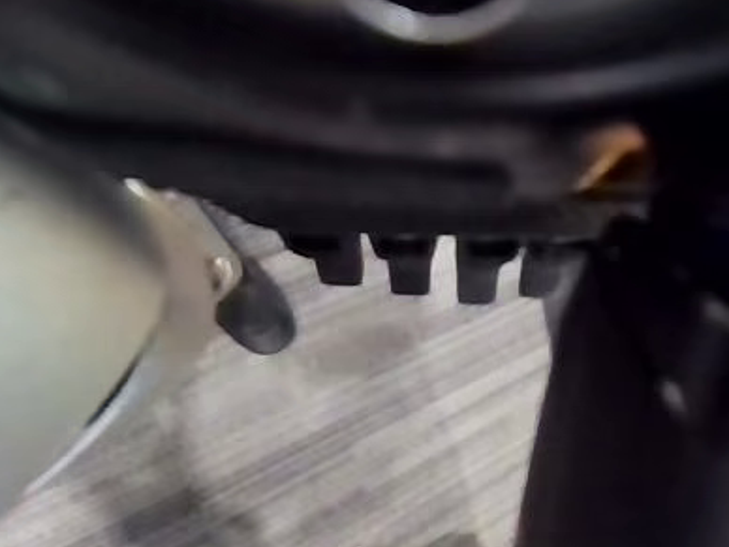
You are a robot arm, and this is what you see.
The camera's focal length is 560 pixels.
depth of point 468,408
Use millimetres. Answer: 764 millimeters
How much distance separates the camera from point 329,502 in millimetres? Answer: 709 millimeters
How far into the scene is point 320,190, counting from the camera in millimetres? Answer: 66 millimeters
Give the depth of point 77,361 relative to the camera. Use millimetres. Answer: 100 millimeters
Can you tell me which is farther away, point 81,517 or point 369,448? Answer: point 369,448
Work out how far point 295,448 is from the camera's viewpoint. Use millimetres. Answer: 681 millimeters
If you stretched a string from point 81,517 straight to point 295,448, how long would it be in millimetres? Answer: 221 millimeters
